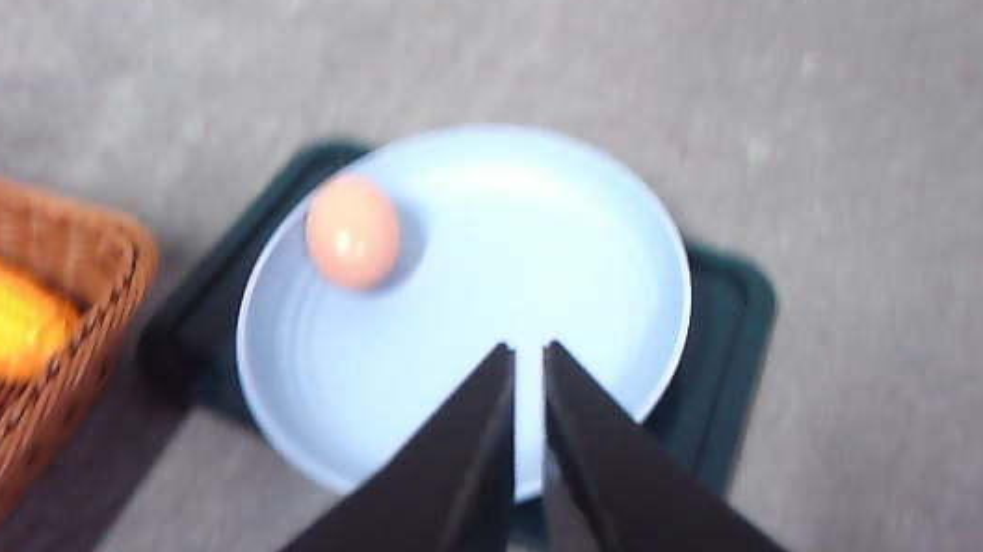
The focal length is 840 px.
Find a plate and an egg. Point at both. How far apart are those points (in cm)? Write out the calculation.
Plate: at (536, 242), depth ≈ 42.0 cm
Egg: at (353, 233), depth ≈ 38.7 cm
Difference across the image ≈ 8.5 cm
Depth difference = 42.0 − 38.7 = 3.3 cm
Distance = √(difference across the image² + depth difference²) = √(8.5² + 3.3²) = 9.1 cm
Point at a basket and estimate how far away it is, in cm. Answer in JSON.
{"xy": [86, 251], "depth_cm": 37.3}
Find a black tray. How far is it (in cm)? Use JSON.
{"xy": [188, 339], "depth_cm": 39.6}
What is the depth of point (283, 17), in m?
0.58
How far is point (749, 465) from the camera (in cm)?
34.7
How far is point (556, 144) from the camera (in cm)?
43.3
